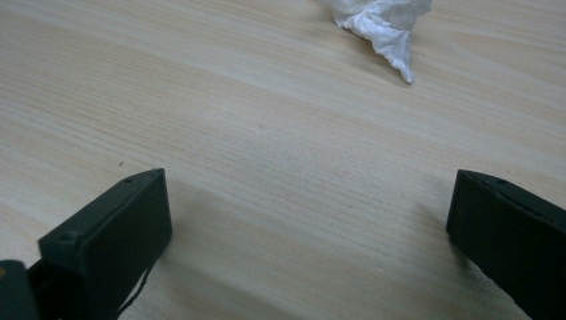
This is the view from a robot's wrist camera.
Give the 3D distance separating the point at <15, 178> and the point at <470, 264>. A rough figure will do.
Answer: ~16 centimeters.
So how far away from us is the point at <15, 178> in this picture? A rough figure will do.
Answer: ~11 centimeters.
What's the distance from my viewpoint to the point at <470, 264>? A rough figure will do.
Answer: ~9 centimeters.
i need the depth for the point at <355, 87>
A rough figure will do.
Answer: ~13 centimeters.
